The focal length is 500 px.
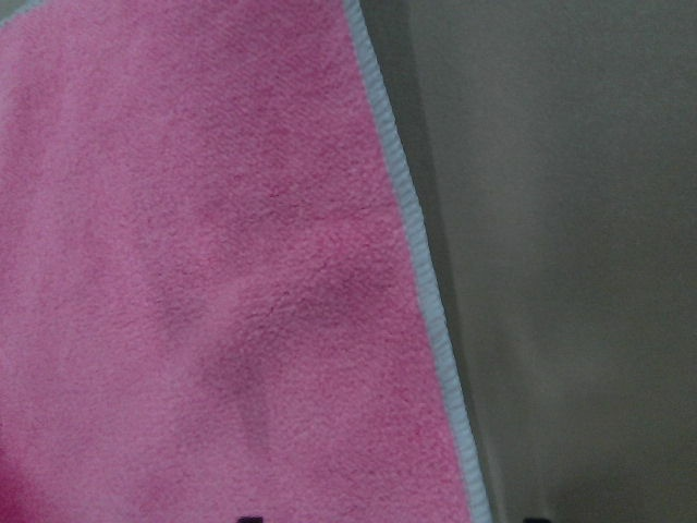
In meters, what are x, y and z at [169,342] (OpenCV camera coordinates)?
(-0.066, 0.031, 0.185)

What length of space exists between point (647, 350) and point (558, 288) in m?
0.028

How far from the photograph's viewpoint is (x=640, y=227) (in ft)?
0.431

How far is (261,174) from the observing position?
165mm

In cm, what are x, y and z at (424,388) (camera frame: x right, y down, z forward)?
(2.3, 3.9, 15.3)

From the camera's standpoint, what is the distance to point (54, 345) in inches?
8.23

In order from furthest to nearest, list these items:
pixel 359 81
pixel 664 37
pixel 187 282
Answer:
pixel 187 282 → pixel 359 81 → pixel 664 37

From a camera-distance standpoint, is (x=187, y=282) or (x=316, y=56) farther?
(x=187, y=282)

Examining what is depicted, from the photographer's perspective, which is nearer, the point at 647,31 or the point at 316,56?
the point at 647,31

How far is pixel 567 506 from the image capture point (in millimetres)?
145

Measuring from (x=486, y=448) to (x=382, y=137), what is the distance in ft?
0.323

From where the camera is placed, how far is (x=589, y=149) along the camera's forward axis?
13.4 centimetres

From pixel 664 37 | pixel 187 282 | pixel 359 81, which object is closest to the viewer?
pixel 664 37

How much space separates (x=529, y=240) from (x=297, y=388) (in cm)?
8.7

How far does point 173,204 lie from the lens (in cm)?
17.9

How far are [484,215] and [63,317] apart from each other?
0.561 ft

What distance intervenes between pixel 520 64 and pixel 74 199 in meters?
0.168

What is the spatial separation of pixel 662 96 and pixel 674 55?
0.010m

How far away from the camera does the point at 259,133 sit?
0.538 ft

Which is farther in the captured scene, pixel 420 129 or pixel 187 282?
pixel 187 282

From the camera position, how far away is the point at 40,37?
0.644 feet

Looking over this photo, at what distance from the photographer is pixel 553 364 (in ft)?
0.467

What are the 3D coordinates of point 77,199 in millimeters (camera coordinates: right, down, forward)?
(-106, -23, 196)
